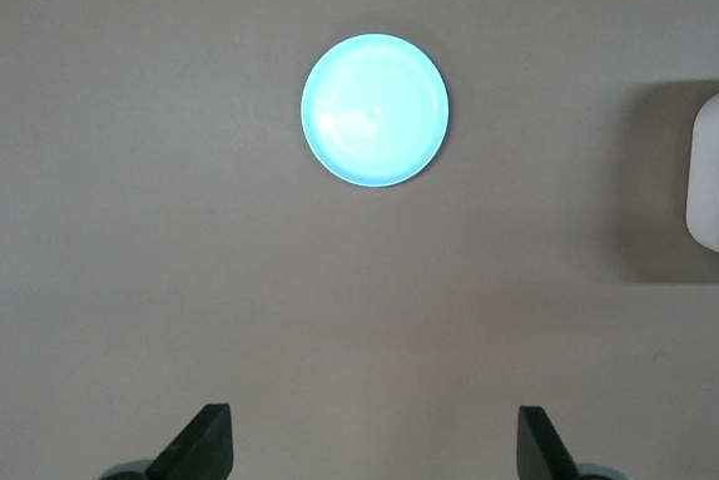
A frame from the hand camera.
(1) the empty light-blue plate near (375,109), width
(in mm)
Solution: roughly 186 mm
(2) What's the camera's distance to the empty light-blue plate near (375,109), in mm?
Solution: The depth is 616 mm.
